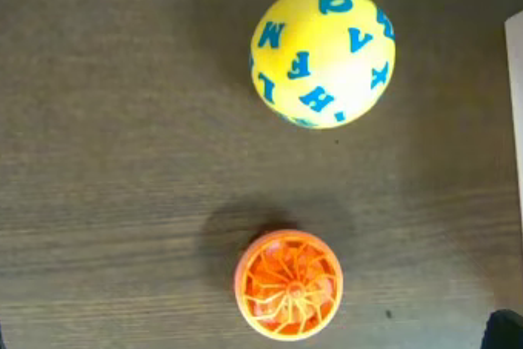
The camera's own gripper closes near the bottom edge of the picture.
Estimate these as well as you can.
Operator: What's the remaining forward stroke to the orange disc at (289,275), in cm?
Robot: 11.6
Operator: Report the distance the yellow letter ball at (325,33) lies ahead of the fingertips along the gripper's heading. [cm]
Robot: 13.7
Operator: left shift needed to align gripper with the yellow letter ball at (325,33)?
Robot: no
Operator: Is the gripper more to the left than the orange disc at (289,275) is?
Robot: yes
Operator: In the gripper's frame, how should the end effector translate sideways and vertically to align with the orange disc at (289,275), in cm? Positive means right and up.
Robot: [2.0, -7.7]
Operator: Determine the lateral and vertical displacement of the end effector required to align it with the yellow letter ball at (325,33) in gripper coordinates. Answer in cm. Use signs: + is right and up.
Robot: [3.2, 3.1]
